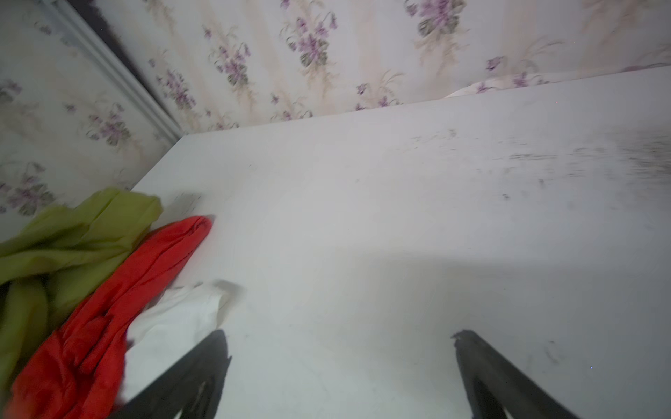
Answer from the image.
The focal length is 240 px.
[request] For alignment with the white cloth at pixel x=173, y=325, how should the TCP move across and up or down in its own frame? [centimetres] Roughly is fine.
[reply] 19 centimetres to the left / 15 centimetres down
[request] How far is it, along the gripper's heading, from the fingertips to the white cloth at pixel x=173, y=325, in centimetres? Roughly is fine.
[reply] around 13 centimetres
